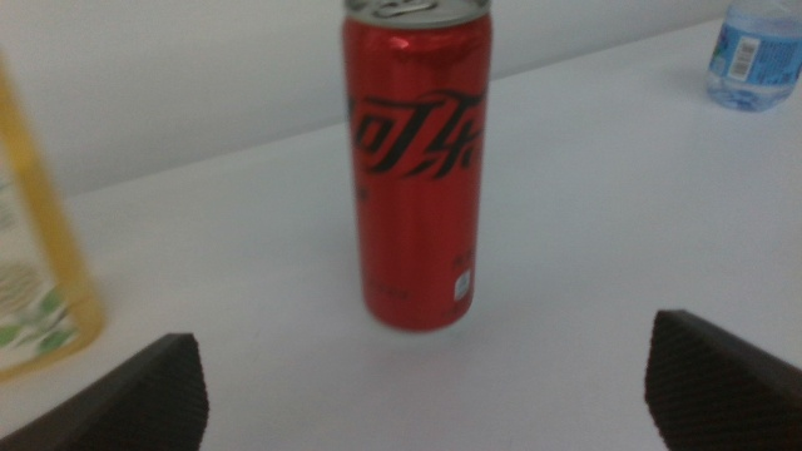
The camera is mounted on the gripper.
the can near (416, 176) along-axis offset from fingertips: 11 cm
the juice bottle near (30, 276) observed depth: 24 cm
